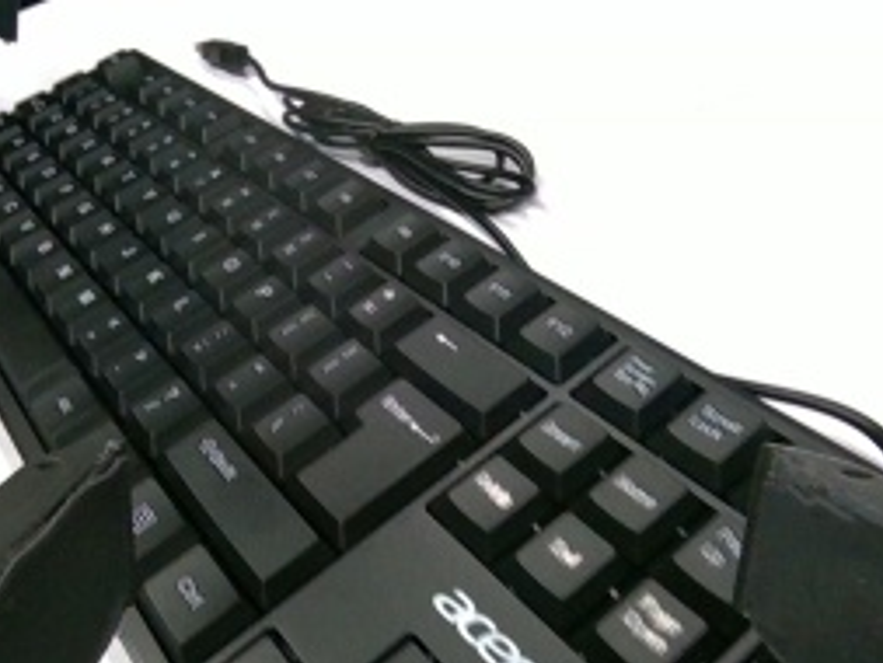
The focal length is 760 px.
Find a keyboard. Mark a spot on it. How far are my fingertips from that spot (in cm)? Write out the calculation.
Where the fingertips would meet: at (419, 463), depth: about 11.2 cm
Keyboard: at (444, 643), depth: about 13.5 cm
Forward = object depth - fingertip depth = 13.5 - 11.2 = 2.3 cm
Right of the fingertips: about 0.6 cm
Down from the fingertips: about 3.4 cm
Distance = sqrt(forward^2 + right^2 + down^2) = sqrt(2.3^2 + 0.6^2 + 3.4^2) = 4.1 cm
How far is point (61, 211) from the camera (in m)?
0.26
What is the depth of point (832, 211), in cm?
21.0
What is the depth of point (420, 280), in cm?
19.7
